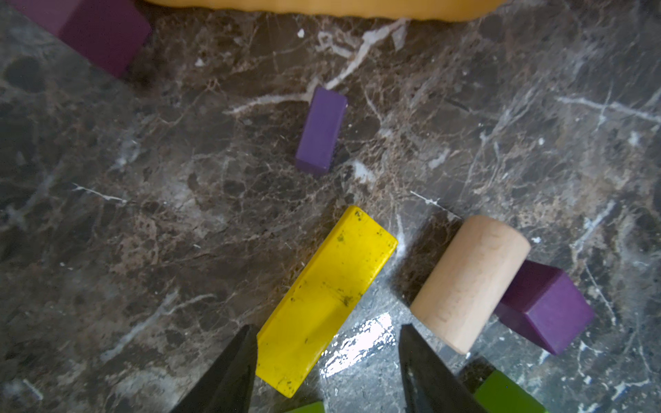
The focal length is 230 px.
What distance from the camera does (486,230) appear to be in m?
0.112

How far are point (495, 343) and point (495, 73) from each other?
0.153 meters

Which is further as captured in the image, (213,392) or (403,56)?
(403,56)

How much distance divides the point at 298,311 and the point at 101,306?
99 mm

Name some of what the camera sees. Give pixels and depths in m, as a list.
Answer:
- small purple block (319, 131): 0.097 m
- wooden cylinder (468, 283): 0.108 m
- yellow bar (326, 299): 0.114 m

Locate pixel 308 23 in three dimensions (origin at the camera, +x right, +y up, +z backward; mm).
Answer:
(-10, 92, -125)

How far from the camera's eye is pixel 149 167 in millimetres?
117

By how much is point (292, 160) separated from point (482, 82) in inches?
4.75

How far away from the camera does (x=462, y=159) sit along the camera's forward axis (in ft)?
0.448

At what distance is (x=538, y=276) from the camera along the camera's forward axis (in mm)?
119

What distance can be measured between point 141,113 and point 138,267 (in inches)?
2.86

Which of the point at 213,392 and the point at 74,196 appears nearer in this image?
the point at 213,392

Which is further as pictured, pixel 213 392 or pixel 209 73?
pixel 209 73

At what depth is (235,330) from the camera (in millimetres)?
123

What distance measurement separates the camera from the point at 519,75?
5.51 inches

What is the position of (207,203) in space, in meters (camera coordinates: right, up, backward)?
(-0.063, 0.001, -0.120)

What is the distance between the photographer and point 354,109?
0.423 ft

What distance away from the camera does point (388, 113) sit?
13.1cm
